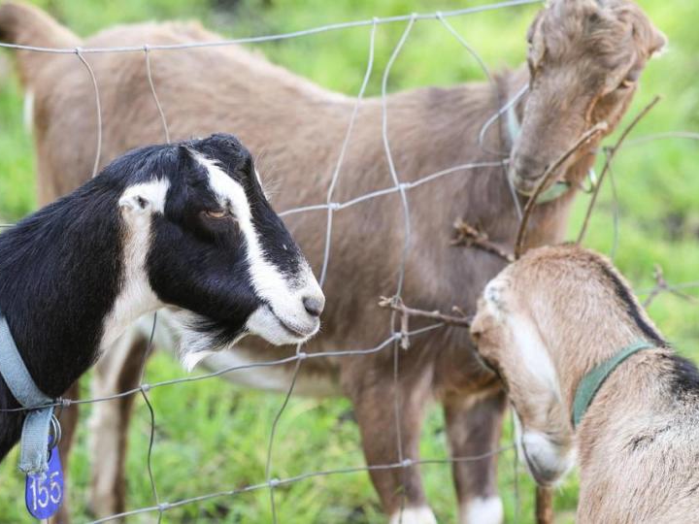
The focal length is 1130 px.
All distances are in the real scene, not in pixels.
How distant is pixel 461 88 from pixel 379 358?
94 centimetres

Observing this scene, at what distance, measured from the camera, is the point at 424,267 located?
346 centimetres

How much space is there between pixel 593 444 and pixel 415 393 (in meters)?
0.83

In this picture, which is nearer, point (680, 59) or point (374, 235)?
point (374, 235)

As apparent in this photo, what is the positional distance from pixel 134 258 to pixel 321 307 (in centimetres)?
41

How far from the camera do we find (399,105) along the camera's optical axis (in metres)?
3.77

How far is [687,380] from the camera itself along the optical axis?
275 centimetres

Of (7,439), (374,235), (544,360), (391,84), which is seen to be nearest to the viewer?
(7,439)

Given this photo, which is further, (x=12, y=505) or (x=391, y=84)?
(x=391, y=84)

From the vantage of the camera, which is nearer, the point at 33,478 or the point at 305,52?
the point at 33,478

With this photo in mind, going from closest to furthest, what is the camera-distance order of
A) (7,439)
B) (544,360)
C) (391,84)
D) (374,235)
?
(7,439)
(544,360)
(374,235)
(391,84)

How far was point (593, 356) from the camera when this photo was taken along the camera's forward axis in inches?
112

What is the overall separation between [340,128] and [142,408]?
161cm

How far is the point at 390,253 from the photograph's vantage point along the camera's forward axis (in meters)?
3.53

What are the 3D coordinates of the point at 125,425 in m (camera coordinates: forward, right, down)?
(4.24, -0.84, 0.61)

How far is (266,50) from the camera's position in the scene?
659 cm

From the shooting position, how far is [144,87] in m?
3.93

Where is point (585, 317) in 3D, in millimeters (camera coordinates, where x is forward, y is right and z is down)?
(2869, 598, 141)

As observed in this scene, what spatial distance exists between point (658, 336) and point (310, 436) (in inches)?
75.2

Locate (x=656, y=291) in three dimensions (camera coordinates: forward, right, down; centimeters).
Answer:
(327, 89, 9)

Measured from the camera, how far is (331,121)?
12.5 ft

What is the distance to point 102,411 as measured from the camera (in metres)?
4.23

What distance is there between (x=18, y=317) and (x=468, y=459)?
1675mm
